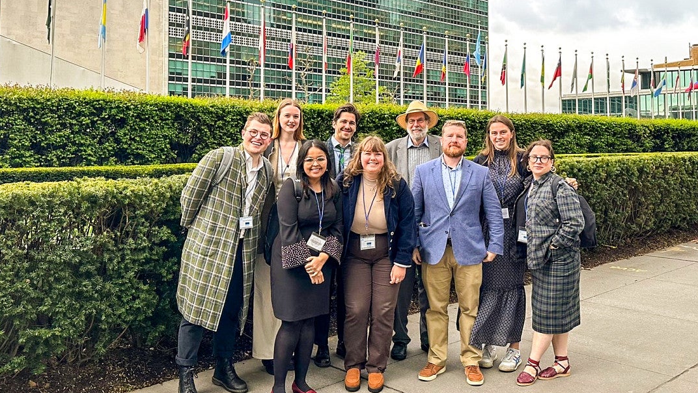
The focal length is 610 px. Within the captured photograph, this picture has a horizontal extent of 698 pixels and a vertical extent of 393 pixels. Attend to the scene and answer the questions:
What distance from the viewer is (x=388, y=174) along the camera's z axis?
443cm

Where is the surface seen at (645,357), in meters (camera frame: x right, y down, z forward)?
(2.47, 1.34, 5.05)

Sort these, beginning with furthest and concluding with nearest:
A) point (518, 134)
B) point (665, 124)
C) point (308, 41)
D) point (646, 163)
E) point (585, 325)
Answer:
point (308, 41), point (665, 124), point (518, 134), point (646, 163), point (585, 325)

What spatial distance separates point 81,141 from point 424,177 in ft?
27.9

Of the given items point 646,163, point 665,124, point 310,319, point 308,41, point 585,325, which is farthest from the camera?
point 308,41

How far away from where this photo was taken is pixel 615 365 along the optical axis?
4.86 m

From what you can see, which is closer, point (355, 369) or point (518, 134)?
point (355, 369)

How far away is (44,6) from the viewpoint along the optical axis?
121ft

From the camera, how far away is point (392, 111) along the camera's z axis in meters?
13.9

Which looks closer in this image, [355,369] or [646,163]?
[355,369]

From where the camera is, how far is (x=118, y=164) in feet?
38.1

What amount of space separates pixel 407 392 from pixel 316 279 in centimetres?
107

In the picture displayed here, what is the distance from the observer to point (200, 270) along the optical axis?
422cm

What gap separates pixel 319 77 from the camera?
7509cm

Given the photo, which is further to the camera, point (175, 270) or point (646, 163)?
point (646, 163)

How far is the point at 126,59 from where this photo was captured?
124 ft

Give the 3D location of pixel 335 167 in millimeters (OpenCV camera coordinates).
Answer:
(-117, -240, 5110)

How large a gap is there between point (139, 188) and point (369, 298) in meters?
1.84

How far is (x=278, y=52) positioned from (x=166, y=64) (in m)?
14.8

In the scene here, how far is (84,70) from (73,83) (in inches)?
65.6

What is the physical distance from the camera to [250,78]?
65769 millimetres

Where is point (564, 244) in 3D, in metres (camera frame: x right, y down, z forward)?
(1.59, 0.35, 4.48)

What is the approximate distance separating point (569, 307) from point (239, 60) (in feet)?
227
